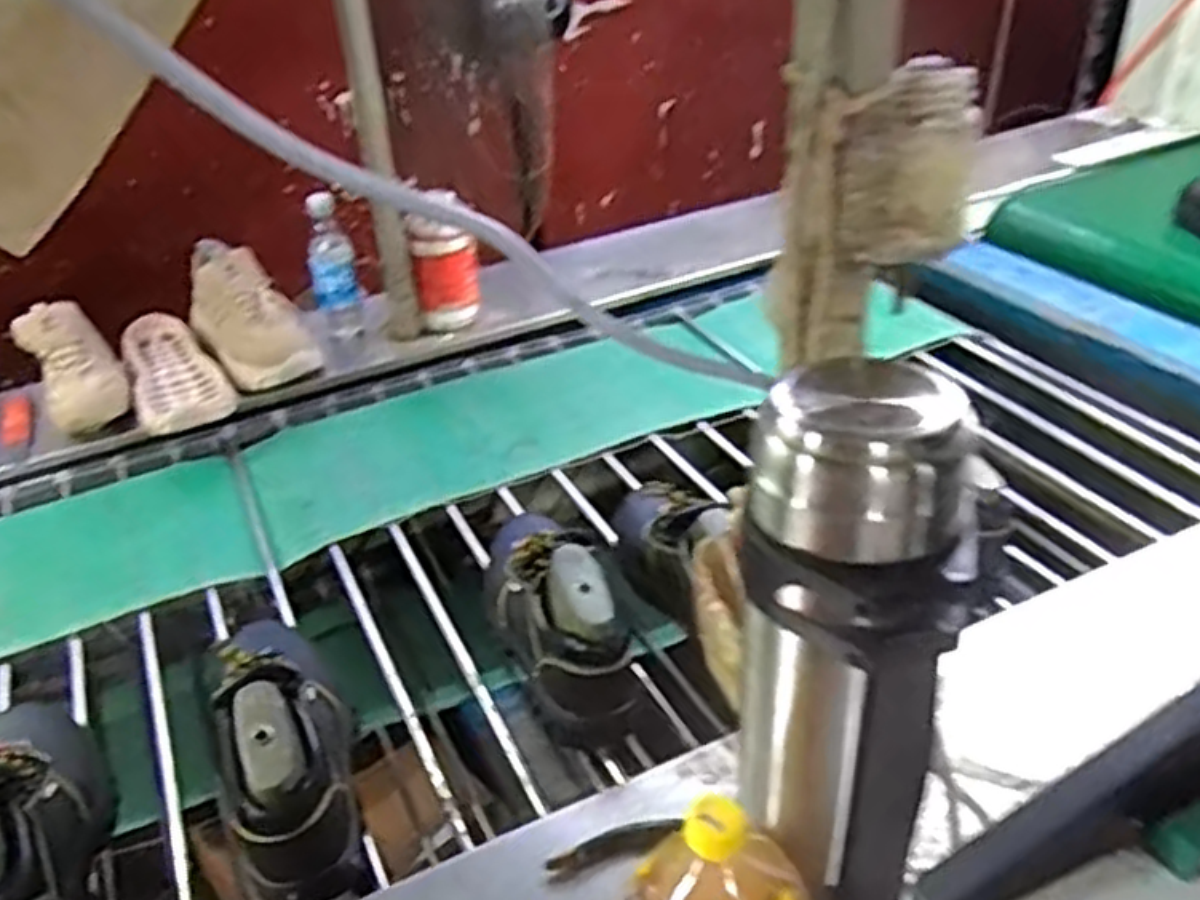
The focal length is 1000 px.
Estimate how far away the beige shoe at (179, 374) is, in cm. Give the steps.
Edges: (152, 312), (182, 431)
Actual size across the view ≈ 19.1 cm
Size in pixels = √((182 - 152)² + (431 - 312)²) = 123 px
Distance from the camera = focal length · actual size / size in pixels = 1000 · 19.1 / 123 = 155.3 cm
